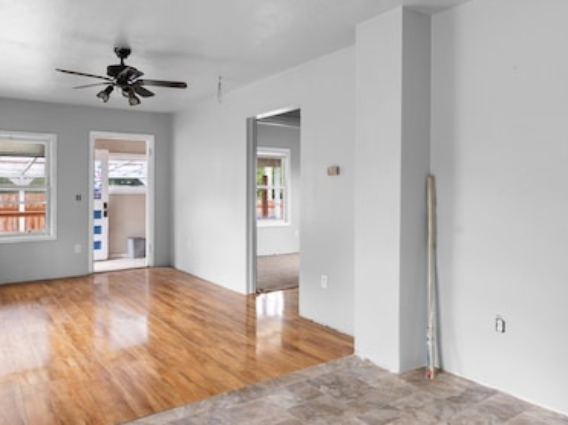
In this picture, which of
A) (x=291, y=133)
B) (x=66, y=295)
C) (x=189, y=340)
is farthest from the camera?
(x=291, y=133)

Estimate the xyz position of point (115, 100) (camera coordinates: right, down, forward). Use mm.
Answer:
(-2347, -1581, 6690)

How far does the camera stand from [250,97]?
224 inches

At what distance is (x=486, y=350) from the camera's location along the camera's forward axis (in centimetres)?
307

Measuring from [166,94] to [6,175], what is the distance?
8.69 ft

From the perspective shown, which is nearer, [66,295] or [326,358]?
[326,358]

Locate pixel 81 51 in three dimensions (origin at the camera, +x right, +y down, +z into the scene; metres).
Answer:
(-1.84, -1.48, 4.37)

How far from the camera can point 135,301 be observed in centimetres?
557

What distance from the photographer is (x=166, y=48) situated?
168 inches

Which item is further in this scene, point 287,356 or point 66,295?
point 66,295

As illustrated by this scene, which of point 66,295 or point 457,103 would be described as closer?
point 457,103

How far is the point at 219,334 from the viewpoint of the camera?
14.1 feet

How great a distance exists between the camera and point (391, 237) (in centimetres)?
331

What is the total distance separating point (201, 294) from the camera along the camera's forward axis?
589 centimetres

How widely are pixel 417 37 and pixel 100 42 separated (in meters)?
2.66

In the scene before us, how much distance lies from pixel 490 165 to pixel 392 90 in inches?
33.2

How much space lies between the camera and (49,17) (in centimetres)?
352

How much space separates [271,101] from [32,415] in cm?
368

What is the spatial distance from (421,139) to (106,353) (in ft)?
9.61

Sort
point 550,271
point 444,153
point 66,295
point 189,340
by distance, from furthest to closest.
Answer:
point 66,295
point 189,340
point 444,153
point 550,271

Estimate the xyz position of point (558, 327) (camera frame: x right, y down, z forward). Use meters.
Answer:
(1.57, 0.66, 2.67)

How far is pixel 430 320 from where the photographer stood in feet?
10.9

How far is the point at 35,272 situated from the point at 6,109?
2.31 m
